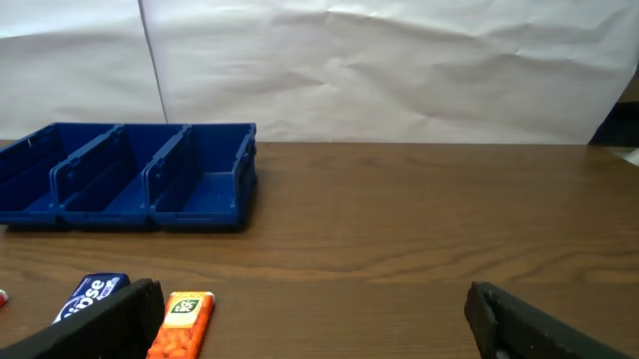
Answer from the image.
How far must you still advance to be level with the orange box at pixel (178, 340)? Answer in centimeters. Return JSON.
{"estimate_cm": 8.6}
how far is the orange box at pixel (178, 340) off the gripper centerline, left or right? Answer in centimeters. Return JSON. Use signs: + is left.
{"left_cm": 10.9}
